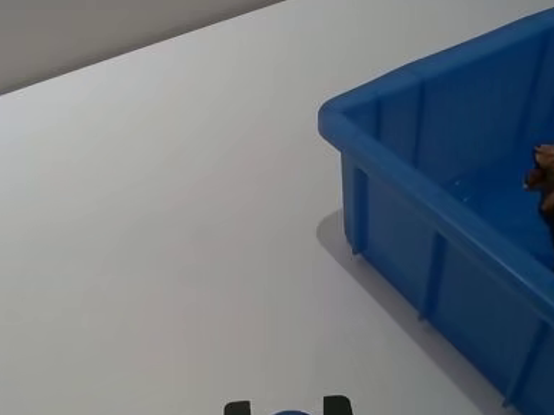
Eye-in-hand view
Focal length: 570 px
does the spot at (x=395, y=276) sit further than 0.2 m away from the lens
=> yep
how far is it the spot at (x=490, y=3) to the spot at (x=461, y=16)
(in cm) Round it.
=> Roughly 3 cm in a straight line.
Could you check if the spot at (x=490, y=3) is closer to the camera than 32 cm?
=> nope
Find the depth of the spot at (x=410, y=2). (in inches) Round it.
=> The camera is 18 in from the spot at (x=410, y=2).
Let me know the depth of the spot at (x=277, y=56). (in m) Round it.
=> Depth: 0.40 m.
